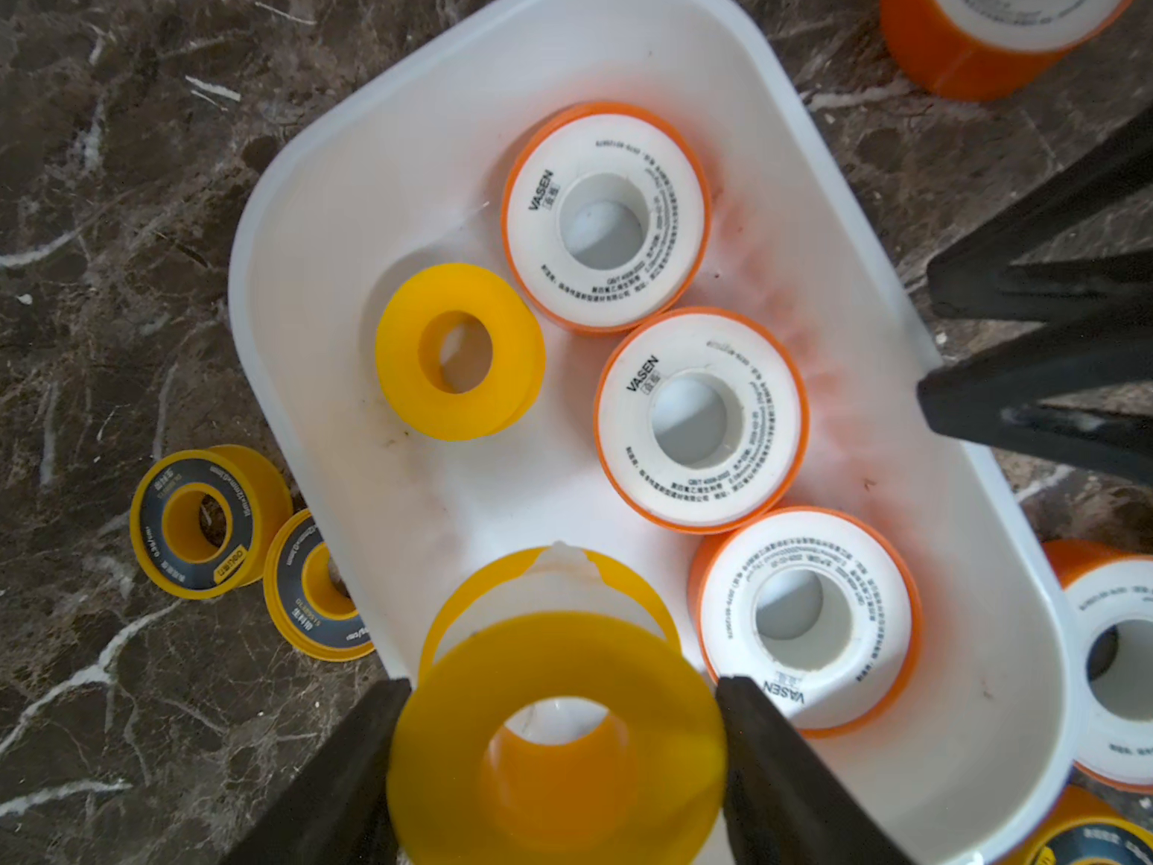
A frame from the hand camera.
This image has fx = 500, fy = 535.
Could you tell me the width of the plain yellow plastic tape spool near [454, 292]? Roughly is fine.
0.06 metres
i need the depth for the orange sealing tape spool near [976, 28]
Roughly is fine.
0.16 metres
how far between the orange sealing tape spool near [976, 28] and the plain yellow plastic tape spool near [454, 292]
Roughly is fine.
0.19 metres
